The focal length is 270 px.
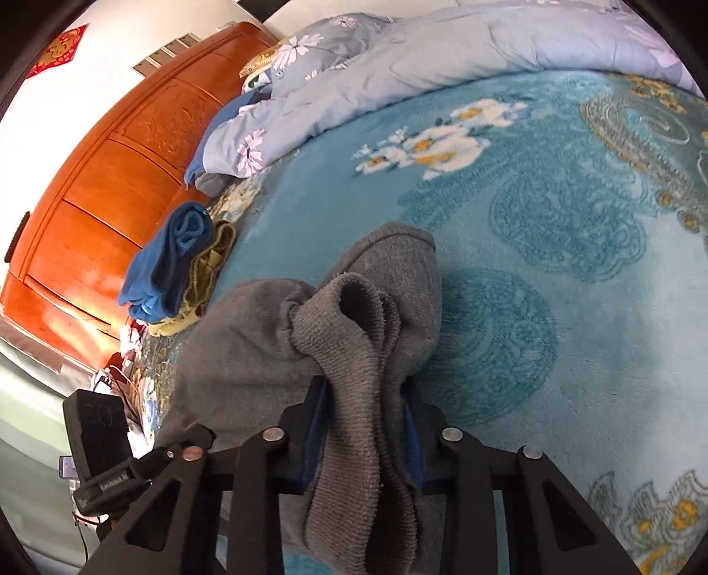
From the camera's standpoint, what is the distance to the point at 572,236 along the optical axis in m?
0.127

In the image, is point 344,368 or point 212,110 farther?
point 212,110

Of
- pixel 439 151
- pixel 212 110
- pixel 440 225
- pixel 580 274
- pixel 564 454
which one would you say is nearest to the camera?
pixel 564 454

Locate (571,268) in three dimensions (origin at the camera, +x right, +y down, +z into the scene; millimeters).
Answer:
(125, -25, 122)

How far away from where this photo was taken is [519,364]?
12.2cm

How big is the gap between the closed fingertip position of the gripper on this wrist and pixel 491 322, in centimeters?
8.1

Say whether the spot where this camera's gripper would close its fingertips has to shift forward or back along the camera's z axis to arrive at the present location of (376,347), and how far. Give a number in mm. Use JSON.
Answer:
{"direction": "back", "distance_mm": 25}

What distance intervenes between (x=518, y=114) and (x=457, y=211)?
0.158m

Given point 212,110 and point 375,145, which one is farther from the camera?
point 212,110

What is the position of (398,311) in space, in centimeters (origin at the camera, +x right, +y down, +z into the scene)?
(1.7, 0.0, 11.7)

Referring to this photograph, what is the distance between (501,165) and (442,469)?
22.8 cm

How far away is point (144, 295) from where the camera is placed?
35.1cm

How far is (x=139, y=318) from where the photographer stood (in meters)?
0.433

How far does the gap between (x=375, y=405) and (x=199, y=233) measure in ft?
1.420

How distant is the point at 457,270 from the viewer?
0.170 meters

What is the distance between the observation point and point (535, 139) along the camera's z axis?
0.170 m

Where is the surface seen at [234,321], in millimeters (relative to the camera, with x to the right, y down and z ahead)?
(-80, 7, 162)

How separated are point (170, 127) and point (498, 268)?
1104mm

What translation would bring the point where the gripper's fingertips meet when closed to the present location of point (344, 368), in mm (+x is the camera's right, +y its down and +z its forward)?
(-7, -14, -26)

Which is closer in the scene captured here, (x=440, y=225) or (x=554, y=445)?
(x=554, y=445)

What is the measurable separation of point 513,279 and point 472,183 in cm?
10.0

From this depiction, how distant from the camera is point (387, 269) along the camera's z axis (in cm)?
13.0

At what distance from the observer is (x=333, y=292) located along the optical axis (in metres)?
0.105

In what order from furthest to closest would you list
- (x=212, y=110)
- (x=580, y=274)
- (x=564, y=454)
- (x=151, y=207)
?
(x=212, y=110) > (x=151, y=207) > (x=580, y=274) > (x=564, y=454)

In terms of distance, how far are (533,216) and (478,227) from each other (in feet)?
0.140

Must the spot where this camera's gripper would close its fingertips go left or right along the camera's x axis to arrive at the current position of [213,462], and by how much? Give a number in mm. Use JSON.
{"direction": "left", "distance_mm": 44}

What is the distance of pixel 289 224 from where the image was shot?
343 mm
